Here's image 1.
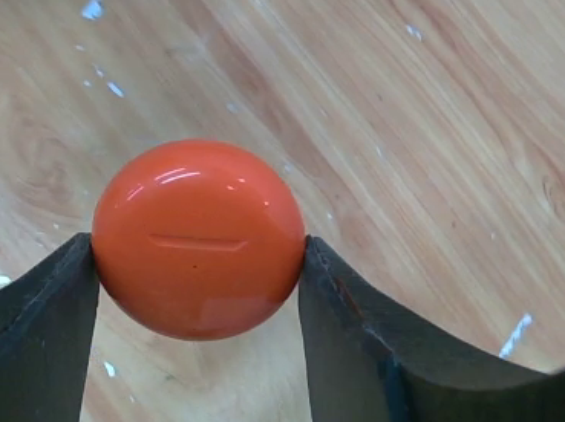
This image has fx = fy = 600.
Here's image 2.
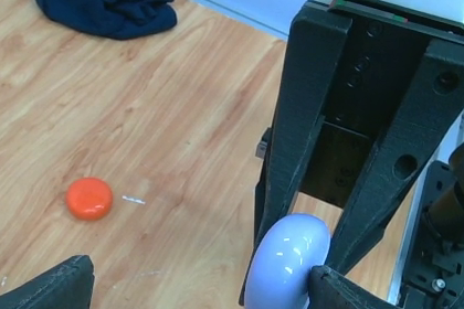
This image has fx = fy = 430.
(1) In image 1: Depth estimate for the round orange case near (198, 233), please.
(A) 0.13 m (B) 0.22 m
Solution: A
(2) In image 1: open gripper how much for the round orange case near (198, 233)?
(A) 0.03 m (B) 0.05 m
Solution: B
